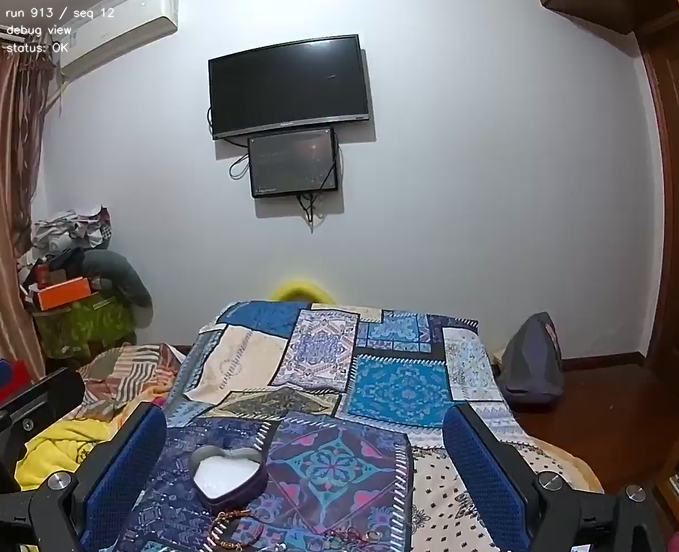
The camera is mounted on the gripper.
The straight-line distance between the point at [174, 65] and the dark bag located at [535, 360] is 232 cm.
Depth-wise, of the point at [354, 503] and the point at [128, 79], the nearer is the point at [354, 503].
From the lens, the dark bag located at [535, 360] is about 138 cm away.
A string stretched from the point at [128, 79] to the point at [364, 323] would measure 188 cm.
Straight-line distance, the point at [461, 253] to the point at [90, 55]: 239 cm.
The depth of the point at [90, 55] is 138 cm.
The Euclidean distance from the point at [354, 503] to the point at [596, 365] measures 200 cm.
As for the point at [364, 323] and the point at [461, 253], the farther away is the point at [461, 253].
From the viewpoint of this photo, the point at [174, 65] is 148 cm away.
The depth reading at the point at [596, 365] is 161 cm.
